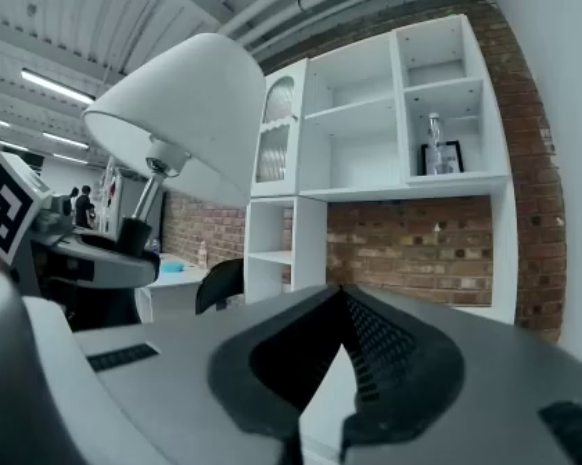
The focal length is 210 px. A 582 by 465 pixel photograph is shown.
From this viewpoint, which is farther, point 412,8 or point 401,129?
point 412,8

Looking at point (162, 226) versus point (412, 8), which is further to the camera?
point (162, 226)

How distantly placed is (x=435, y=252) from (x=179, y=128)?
890 millimetres

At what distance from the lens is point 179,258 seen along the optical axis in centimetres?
218.5

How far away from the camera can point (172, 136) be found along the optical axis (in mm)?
160

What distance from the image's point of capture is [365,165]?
0.84m

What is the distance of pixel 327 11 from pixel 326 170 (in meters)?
1.09

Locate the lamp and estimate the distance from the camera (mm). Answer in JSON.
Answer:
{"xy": [186, 111], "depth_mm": 160}

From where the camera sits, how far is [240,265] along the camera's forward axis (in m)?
1.02

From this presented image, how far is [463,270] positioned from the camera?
2.138ft

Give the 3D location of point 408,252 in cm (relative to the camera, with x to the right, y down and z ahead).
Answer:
(48.0, 10.1, 79.5)

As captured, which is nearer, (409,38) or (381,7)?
(409,38)

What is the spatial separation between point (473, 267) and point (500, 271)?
0.19 meters

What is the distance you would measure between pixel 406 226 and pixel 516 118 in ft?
2.21

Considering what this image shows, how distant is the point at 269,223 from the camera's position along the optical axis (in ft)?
3.42

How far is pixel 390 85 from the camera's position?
28.39 inches

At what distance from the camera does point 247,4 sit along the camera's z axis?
1.13 metres

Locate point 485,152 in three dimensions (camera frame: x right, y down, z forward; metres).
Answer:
(0.638, -0.242, 0.466)
